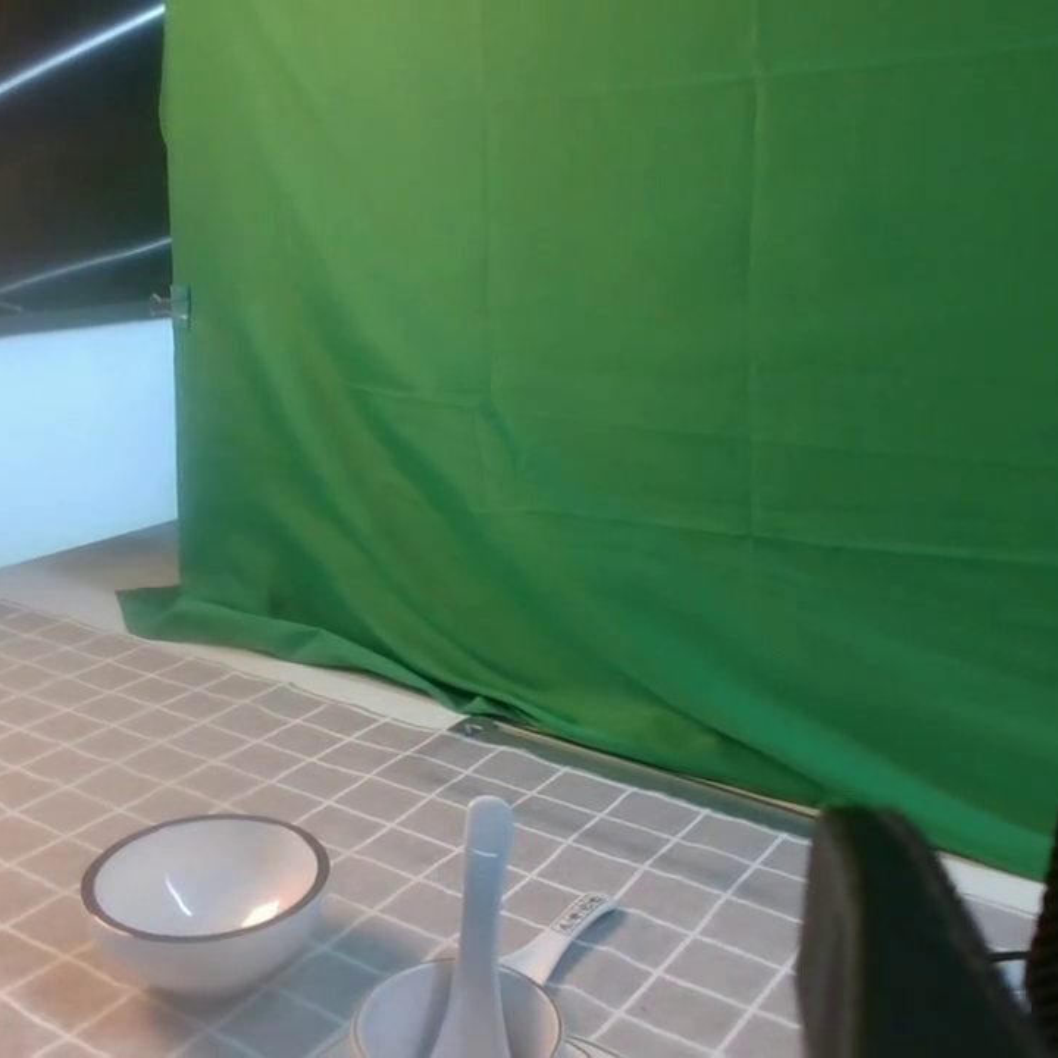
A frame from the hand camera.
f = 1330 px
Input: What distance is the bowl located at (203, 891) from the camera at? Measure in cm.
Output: about 66.0 cm
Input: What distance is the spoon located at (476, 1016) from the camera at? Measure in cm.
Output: about 48.8 cm
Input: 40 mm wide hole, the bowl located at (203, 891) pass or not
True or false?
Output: false
